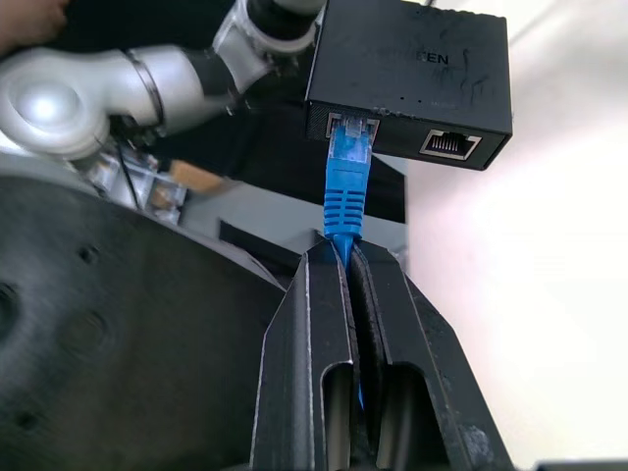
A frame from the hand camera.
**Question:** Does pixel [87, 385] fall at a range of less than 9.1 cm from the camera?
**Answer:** No.

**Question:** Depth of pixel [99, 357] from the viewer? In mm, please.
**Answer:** 222 mm.

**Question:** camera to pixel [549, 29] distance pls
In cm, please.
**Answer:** 24.2 cm.

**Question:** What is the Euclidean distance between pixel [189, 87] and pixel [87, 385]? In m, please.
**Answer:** 0.224 m.

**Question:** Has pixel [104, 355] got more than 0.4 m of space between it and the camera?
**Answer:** No.

